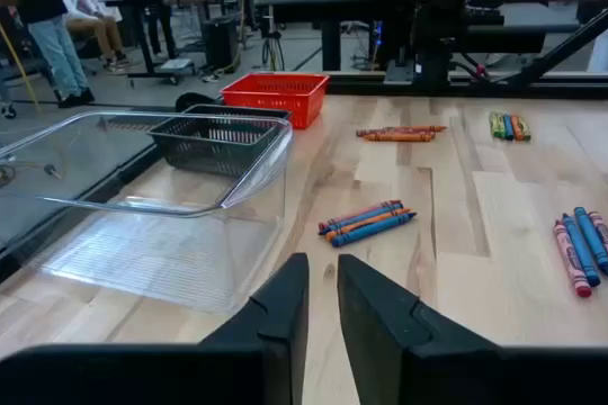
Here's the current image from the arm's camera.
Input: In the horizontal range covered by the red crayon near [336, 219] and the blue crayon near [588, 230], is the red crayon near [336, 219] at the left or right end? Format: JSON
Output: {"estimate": "left"}
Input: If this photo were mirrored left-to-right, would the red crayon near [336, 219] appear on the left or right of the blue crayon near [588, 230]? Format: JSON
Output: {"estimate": "right"}
